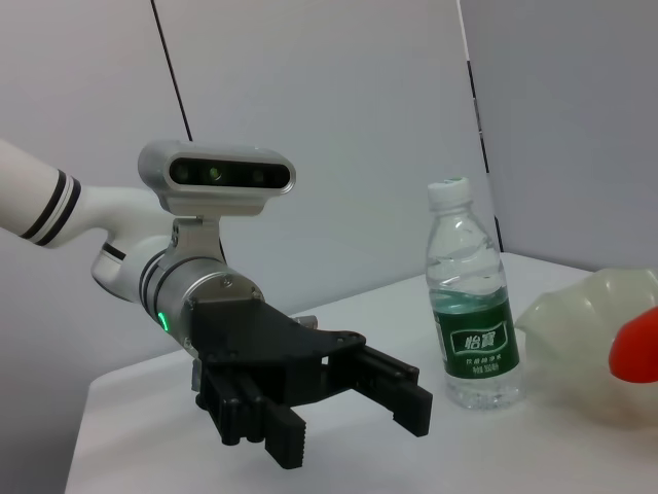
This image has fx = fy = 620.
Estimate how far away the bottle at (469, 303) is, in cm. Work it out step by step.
True size ≈ 17.7 cm
Opposite edges: (448, 180), (488, 407)
Apparent size = √((488 − 448)² + (407 − 180)²) = 230 px
Depth = focal length × true size / apparent size = 620 × 17.7 / 230 = 47.7 cm
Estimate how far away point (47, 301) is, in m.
0.764
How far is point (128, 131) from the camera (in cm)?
76.6
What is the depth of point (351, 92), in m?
0.836
